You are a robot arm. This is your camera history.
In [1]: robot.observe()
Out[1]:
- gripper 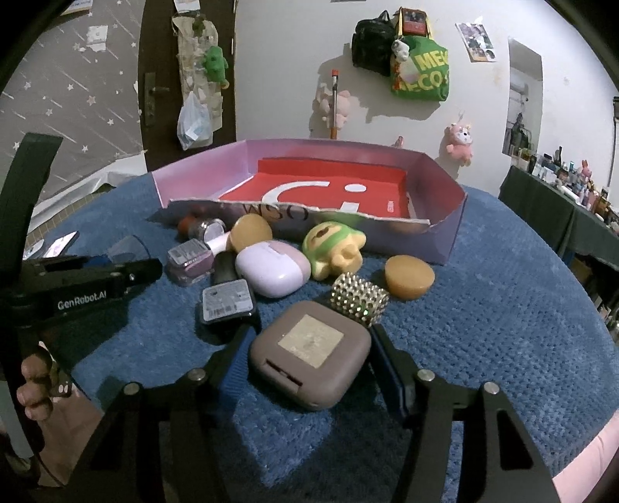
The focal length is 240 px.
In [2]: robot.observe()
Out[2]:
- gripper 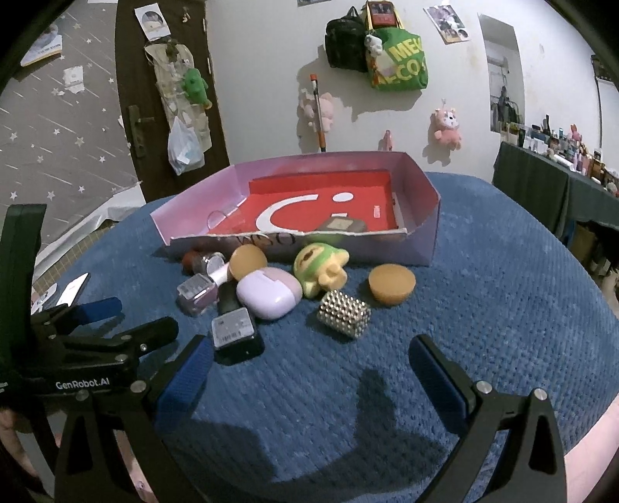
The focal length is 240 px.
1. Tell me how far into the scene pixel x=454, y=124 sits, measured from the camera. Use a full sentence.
The camera sees pixel x=454, y=124 at a depth of 0.959 meters.
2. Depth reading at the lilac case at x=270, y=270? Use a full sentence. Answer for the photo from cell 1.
The range from the camera to the lilac case at x=270, y=270 is 0.149 meters.
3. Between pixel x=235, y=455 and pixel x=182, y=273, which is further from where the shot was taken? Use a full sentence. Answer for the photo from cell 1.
Of pixel x=182, y=273 and pixel x=235, y=455, the one sitting further away is pixel x=182, y=273.
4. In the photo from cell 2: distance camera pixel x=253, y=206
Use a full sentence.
Pixel x=253, y=206 sits 0.386 meters from the camera.
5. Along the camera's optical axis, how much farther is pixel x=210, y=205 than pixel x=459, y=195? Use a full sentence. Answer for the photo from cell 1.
Compared with pixel x=459, y=195, pixel x=210, y=205 is farther from the lens by 0.042 meters.
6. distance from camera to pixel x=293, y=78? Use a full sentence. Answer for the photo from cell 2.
The z-distance from the camera to pixel x=293, y=78 is 1.070 meters.
